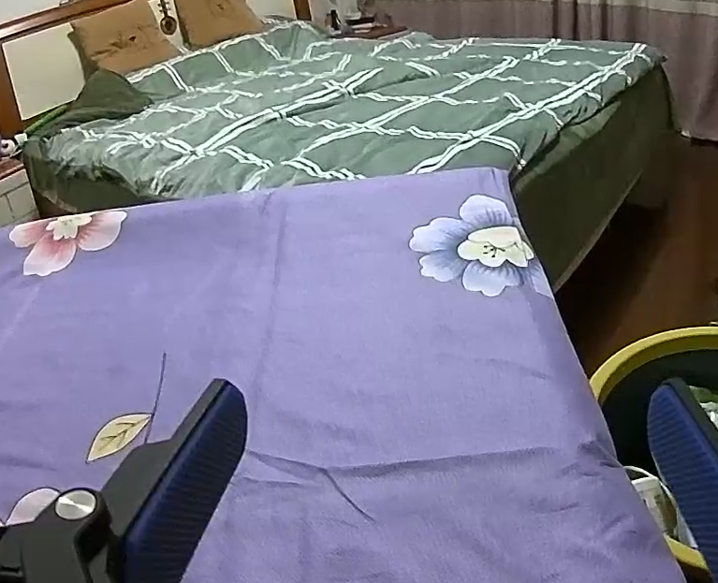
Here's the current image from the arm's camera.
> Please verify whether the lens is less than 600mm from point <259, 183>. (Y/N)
N
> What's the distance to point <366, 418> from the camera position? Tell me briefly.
Maybe 339mm.
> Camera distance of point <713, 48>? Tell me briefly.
About 2312mm from the camera.
